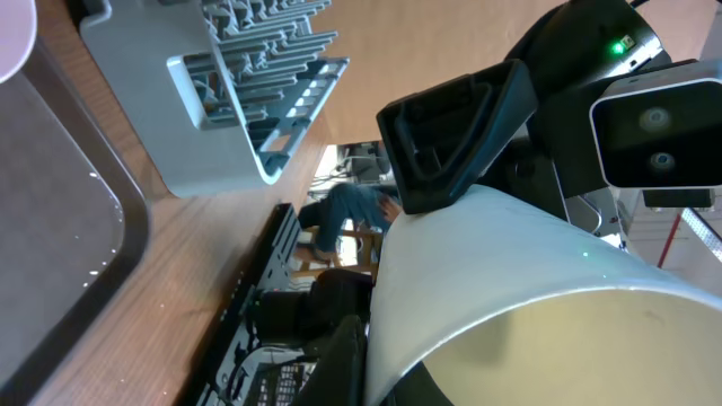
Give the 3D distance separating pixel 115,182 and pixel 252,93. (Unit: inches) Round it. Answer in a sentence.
distance from pixel 115,182 to pixel 252,93 is roughly 7 in
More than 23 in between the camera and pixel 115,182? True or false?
False
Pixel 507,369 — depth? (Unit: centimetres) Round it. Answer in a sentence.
Pixel 507,369 is at a depth of 11 cm.
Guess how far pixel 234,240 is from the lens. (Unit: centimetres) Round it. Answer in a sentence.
The camera sees pixel 234,240 at a depth of 46 cm.
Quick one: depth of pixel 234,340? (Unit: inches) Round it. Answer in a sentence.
From where the picture was taken, pixel 234,340 is about 16 in away.
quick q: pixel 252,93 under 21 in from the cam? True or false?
True
